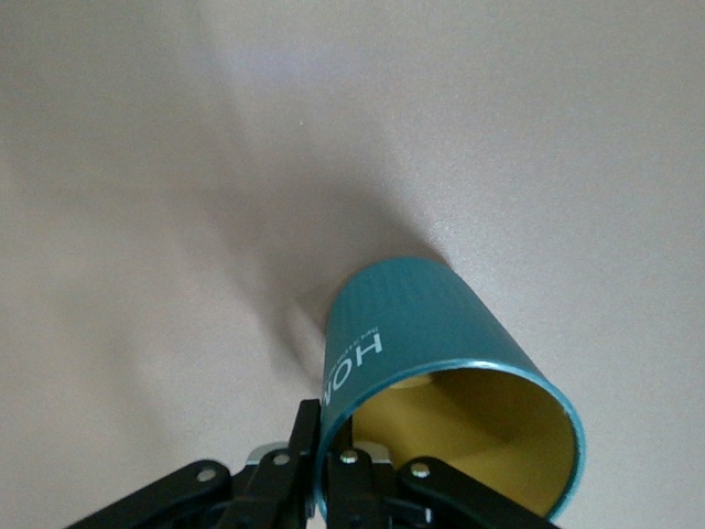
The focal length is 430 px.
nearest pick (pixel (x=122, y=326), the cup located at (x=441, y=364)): The cup located at (x=441, y=364).
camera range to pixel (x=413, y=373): 11.4 cm.
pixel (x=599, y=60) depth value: 19.3 cm.
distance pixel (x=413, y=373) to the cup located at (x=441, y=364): 0.8 cm.
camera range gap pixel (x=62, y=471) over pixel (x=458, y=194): 3.3 cm.
